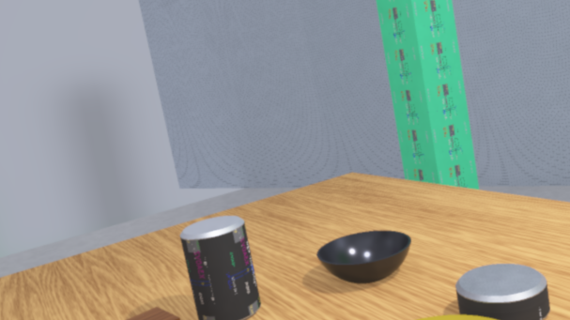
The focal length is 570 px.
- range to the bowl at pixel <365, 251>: 75.8 cm
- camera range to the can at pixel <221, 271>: 64.0 cm
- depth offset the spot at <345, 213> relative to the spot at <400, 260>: 34.7 cm
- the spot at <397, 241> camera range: 73.5 cm
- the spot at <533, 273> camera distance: 54.2 cm
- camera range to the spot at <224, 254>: 63.9 cm
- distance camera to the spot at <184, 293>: 78.7 cm
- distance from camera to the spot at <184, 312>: 72.2 cm
